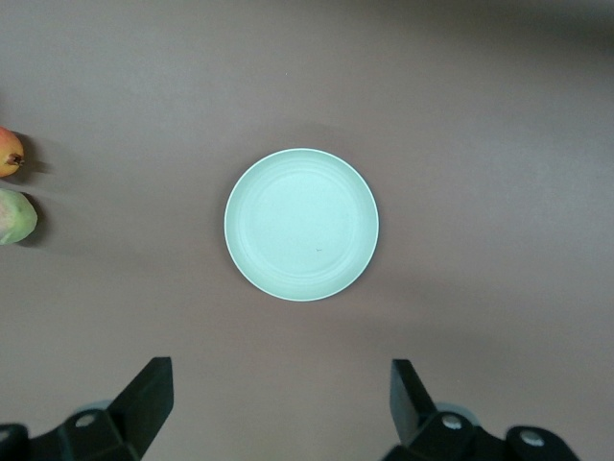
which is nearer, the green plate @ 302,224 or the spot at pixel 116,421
The spot at pixel 116,421
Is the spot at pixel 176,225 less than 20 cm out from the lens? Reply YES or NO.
NO
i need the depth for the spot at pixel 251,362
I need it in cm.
59.8 cm
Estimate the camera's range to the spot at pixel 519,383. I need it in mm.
599 mm
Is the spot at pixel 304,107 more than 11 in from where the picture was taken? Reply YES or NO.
YES
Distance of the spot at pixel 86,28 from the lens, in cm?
52.8 cm
